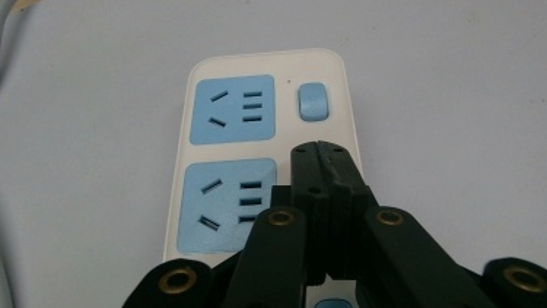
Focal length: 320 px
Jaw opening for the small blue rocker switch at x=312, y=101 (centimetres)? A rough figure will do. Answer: 1
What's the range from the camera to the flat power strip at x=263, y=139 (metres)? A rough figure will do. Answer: 0.12
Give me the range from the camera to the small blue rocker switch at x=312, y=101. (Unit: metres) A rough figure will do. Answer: 0.13
